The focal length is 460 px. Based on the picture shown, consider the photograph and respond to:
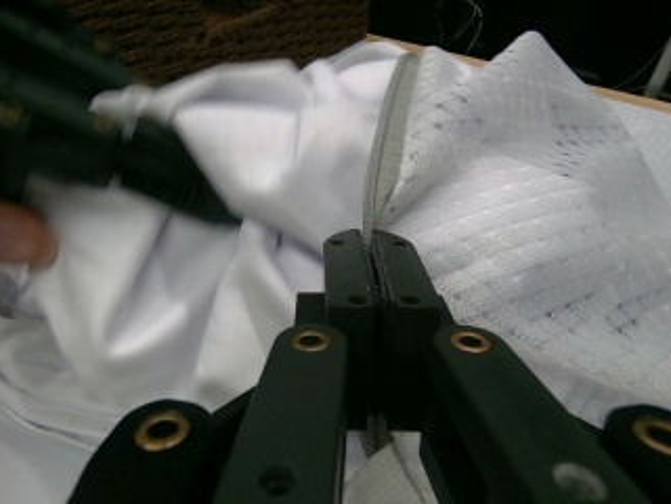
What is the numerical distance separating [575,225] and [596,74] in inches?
70.99

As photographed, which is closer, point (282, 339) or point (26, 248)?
point (282, 339)

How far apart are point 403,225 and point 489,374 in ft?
0.286

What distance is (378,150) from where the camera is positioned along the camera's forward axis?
142 mm

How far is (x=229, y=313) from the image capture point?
0.461ft

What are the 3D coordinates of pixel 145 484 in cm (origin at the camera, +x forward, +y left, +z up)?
(4.9, 2.1, -2.5)

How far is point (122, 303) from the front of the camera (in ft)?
0.485

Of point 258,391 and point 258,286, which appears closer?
point 258,391

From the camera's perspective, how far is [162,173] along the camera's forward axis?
14.8 centimetres

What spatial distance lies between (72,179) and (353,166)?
8.6cm

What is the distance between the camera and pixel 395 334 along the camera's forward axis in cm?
7.8

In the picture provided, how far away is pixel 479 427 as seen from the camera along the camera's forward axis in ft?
0.188

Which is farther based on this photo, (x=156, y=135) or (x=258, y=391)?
(x=156, y=135)

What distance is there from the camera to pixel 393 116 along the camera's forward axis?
0.500 feet

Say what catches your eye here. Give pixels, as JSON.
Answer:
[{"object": "mesh bag", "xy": [552, 229]}]

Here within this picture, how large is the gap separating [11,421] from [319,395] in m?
0.203

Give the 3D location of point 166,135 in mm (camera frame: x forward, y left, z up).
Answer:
(148, 55, 38)

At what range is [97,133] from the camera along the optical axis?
0.130 metres
